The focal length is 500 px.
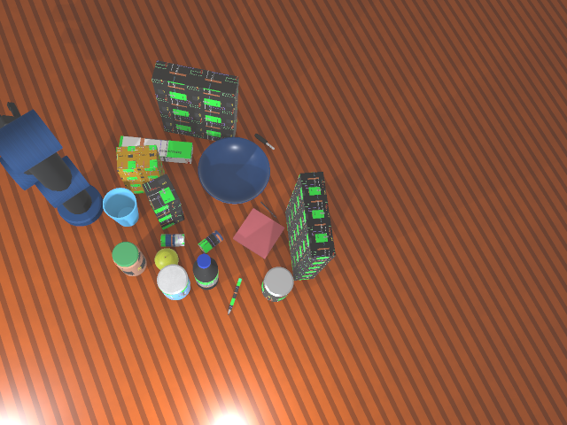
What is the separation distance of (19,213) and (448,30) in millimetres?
1432

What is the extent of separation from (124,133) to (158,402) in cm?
73.6

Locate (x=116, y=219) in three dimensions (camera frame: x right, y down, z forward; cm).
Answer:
(-41.4, 1.6, 123.7)

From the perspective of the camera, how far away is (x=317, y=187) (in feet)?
3.691

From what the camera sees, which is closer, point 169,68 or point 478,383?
point 169,68

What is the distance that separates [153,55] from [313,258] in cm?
84.9

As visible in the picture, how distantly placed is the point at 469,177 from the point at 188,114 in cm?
85.0

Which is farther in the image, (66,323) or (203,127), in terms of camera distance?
(203,127)

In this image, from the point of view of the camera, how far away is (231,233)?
137.1 cm

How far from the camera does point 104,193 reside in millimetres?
1365

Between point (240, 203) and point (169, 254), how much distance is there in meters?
0.229

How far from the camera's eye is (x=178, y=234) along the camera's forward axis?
1.329 meters

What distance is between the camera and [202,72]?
119.9 cm

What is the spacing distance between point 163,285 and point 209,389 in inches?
11.34

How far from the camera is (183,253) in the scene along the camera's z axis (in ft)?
4.393

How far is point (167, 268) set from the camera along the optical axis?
1.213m

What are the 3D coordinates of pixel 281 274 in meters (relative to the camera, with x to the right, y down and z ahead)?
(-0.006, 0.153, 1.240)

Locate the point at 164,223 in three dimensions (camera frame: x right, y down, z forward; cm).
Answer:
(-31.3, 2.9, 130.9)

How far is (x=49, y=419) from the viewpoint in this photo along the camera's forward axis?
118.4 cm

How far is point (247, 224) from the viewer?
4.511ft

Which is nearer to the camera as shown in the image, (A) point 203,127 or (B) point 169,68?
(B) point 169,68
